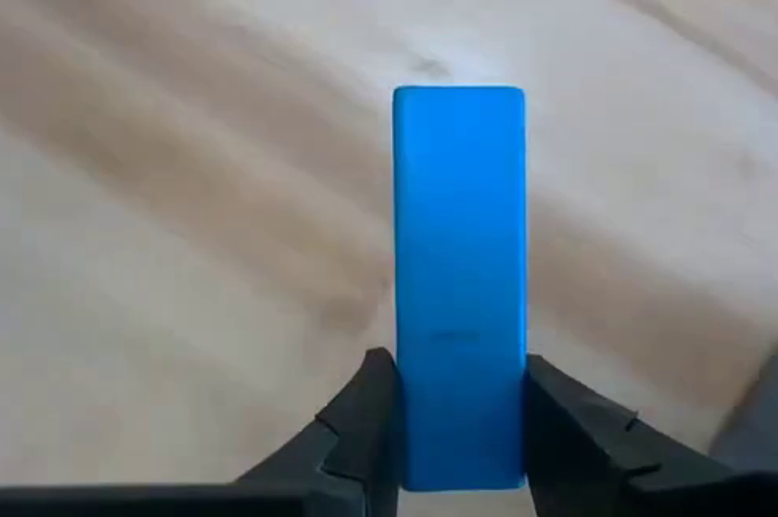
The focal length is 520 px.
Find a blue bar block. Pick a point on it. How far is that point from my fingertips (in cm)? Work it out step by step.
Where the fingertips would meet: pixel (459, 376), depth: about 10.9 cm
Blue bar block: pixel (458, 124), depth: about 9.3 cm
Forward = object depth - fingertip depth = 9.3 - 10.9 = -1.6 cm
Right of the fingertips: about -0.2 cm
Down from the fingertips: about -4.8 cm
Straight-line distance = sqrt(forward^2 + right^2 + down^2) = sqrt((-1.6)^2 + (-0.2)^2 + (-4.8)^2) = 5.1 cm
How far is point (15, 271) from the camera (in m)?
0.215
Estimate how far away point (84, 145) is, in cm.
20.7
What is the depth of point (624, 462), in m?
0.063
